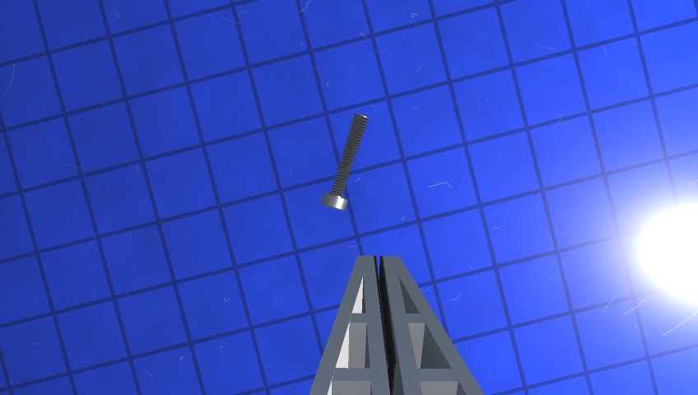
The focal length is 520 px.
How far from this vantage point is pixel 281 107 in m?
0.392

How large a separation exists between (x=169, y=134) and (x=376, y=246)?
0.583 ft

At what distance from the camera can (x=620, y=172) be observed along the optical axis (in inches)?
15.44

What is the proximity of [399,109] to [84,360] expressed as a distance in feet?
1.009

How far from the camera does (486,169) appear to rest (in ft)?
1.288

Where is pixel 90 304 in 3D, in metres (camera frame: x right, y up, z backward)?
(-0.197, -0.081, -0.398)

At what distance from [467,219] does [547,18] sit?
0.161 m

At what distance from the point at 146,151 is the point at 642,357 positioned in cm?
40.7

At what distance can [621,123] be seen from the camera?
1.283 feet

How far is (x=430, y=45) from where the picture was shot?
15.36 inches

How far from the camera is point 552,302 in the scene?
1.297 ft

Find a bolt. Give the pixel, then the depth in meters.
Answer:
(346, 164), 0.380 meters

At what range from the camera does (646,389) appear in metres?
0.397

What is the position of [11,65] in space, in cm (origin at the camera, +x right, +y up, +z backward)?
(-25.4, 10.0, -39.3)

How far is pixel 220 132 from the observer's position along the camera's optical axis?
1.290 ft
